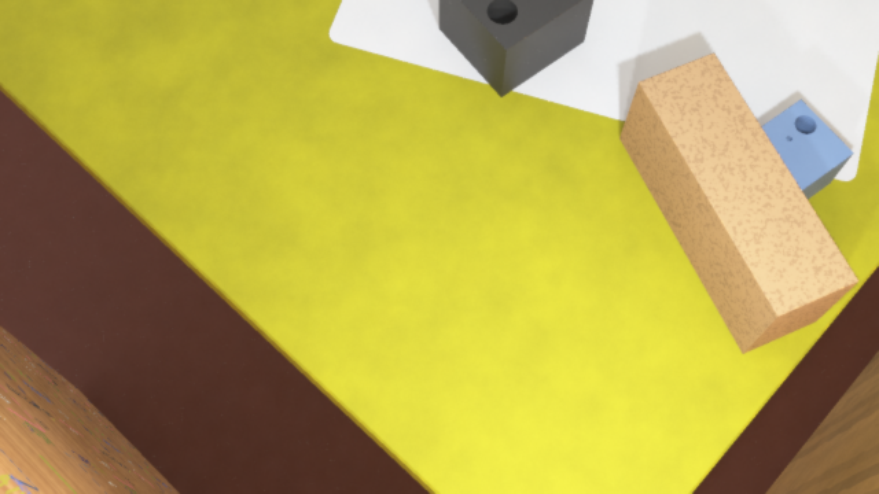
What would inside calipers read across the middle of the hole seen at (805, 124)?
~0.017 meters
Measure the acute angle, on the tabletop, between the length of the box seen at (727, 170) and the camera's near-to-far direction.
~24 deg
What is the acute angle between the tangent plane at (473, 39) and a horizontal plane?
~90 deg
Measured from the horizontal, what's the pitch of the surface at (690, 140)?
~0 deg
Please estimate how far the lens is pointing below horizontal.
~67 deg
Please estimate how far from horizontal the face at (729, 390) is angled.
~0 deg
